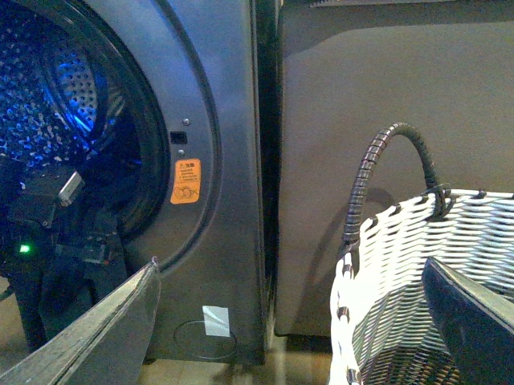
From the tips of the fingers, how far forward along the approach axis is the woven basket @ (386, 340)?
19.0cm
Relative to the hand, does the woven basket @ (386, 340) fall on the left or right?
right
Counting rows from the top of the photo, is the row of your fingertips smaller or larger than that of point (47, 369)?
smaller
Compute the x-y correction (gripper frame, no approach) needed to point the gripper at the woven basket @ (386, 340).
16.1cm right, 30.2cm down
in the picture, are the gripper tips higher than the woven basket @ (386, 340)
yes
